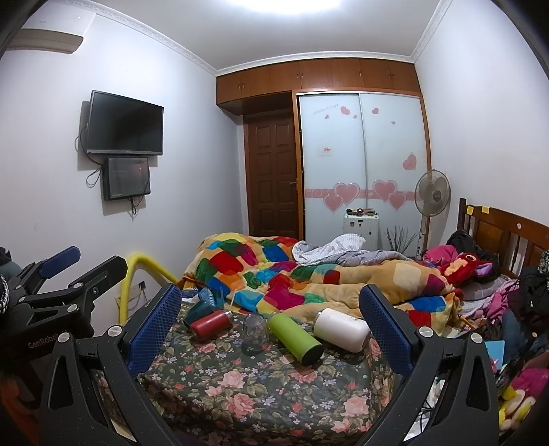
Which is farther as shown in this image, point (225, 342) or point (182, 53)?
point (182, 53)

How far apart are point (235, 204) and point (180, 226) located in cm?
129.0

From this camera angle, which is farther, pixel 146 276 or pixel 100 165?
pixel 146 276

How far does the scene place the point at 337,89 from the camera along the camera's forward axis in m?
1.96

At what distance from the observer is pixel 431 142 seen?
171.5cm

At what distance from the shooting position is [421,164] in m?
1.85

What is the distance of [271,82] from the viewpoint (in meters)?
2.17

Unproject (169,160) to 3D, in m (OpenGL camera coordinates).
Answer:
(-0.914, 0.614, -1.756)

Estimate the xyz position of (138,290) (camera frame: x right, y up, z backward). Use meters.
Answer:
(-1.032, -0.506, -1.409)

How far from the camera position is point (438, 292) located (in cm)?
65.4

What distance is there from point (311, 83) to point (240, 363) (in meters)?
2.63

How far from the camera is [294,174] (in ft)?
9.76

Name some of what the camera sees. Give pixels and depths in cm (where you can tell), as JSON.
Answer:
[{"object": "pedestal fan", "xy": [431, 197], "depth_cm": 145.9}, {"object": "brown door", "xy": [273, 178], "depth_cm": 309.7}, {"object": "red plush toy", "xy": [468, 269]}]

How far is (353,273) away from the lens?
90.3 centimetres

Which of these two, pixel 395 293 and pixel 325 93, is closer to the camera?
pixel 395 293

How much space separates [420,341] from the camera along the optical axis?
0.06 metres

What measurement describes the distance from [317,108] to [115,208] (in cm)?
225.6

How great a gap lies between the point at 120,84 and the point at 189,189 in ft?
4.24
